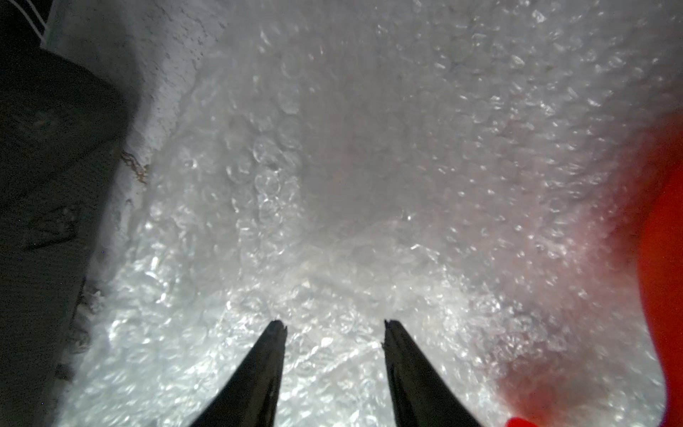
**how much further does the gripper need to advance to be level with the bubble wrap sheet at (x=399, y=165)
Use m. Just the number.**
0.055

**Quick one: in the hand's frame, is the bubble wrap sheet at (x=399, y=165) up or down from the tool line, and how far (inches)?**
up by 1.9

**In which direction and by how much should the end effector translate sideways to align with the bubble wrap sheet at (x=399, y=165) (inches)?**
right by 1.3

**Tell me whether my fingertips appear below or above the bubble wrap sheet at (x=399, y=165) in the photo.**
below

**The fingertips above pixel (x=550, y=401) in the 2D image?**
yes

